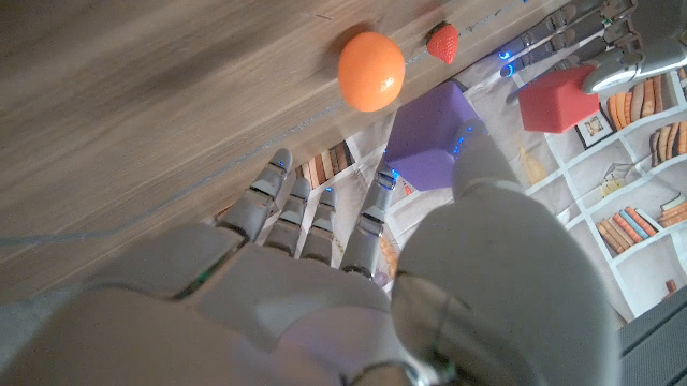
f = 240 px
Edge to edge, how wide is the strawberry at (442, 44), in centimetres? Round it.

Somewhere near 4 centimetres.

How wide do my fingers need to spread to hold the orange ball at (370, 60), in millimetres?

It measures about 68 millimetres.

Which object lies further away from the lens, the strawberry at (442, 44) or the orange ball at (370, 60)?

That would be the strawberry.

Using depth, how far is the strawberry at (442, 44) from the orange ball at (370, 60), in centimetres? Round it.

Straight line: 17 centimetres.

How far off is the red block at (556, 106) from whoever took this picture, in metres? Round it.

Somewhere near 0.21 metres.

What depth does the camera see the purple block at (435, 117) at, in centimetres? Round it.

12 centimetres, roughly.

